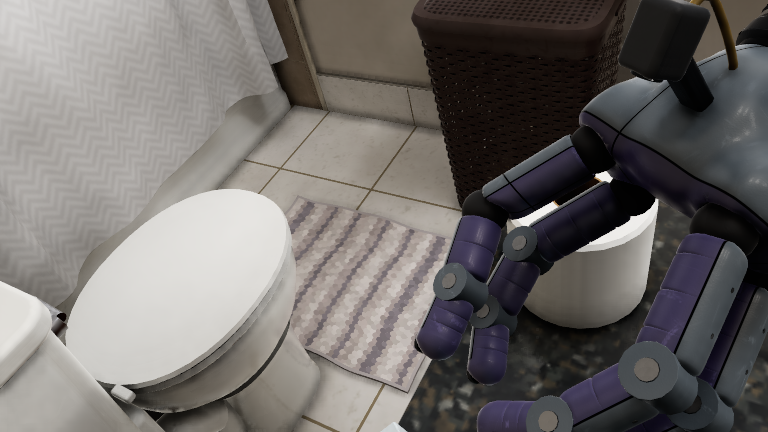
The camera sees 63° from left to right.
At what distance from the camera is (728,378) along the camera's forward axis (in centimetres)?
24.2

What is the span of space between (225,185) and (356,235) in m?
0.551

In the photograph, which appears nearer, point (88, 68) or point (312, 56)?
point (88, 68)

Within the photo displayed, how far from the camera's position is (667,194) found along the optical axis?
0.252 metres

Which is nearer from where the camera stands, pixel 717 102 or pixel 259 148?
pixel 717 102

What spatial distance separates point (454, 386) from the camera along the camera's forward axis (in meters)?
0.488

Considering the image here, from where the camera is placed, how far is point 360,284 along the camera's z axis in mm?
1649

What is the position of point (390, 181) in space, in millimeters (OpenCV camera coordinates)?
(20, -105, 1915)

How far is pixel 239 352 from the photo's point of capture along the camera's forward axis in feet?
3.531

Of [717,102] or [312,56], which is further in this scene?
[312,56]

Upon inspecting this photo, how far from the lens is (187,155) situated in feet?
6.001

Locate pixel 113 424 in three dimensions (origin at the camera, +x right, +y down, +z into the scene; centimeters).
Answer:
(-35.8, 27.6, 83.1)

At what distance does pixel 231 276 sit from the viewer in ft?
3.632

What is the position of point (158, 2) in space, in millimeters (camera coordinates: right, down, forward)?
(-585, -554, 1629)

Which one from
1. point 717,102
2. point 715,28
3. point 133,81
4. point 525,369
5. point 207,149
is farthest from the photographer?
point 207,149

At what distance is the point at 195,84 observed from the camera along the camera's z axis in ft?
5.907

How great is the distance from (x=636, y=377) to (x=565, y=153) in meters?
0.106

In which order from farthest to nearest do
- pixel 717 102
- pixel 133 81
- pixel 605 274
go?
pixel 133 81 → pixel 605 274 → pixel 717 102

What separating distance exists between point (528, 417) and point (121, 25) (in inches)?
62.24

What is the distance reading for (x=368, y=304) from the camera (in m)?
1.598

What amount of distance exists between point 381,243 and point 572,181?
57.36 inches

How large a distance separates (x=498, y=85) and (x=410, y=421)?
1.024 m

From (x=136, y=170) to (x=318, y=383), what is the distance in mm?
753
